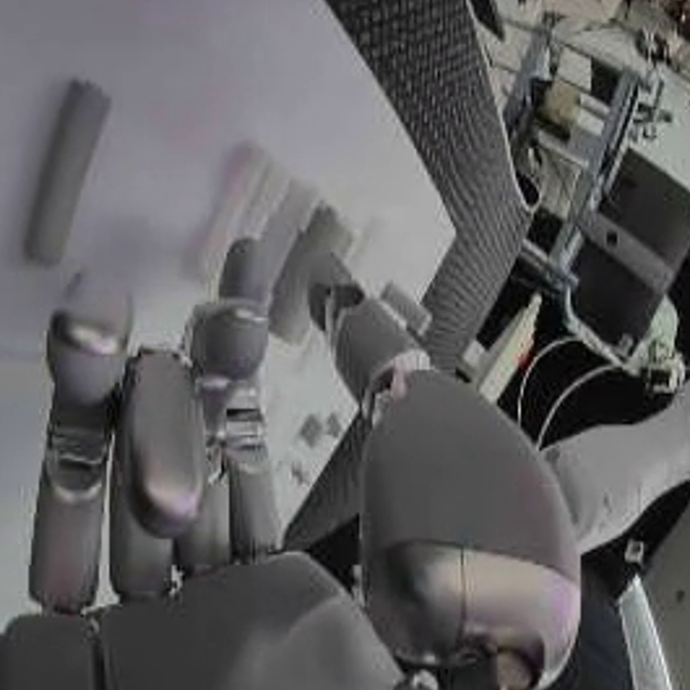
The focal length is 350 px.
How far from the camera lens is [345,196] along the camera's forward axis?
0.208 m

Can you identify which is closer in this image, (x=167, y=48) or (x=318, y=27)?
(x=167, y=48)

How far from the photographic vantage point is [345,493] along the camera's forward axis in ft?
1.918

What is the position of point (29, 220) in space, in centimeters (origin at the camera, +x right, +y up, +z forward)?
(-10.9, 3.7, 8.7)

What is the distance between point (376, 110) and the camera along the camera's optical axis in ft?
0.628

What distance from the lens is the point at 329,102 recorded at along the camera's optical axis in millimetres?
164

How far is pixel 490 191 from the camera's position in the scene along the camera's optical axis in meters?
0.402

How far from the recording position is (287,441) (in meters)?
0.311

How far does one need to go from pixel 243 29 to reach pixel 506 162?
1.252 ft

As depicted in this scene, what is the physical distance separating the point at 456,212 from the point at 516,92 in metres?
1.034

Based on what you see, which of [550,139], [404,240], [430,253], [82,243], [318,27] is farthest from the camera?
[550,139]

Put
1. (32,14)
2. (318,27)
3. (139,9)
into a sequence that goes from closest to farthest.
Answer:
1. (32,14)
2. (139,9)
3. (318,27)

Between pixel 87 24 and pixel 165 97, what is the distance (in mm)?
37

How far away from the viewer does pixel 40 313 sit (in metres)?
0.103

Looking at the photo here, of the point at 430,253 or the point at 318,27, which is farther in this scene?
the point at 430,253

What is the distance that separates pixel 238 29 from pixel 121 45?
47 millimetres

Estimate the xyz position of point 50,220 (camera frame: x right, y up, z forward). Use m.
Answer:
(-0.091, 0.033, 0.081)

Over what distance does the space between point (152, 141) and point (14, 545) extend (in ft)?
0.633

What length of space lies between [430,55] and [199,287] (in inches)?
7.67

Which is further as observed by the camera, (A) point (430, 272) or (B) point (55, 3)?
(A) point (430, 272)

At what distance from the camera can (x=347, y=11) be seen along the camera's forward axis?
0.146m

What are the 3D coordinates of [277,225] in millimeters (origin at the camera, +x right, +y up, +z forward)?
(-33, 49, 170)

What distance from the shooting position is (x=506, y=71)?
4.583 ft
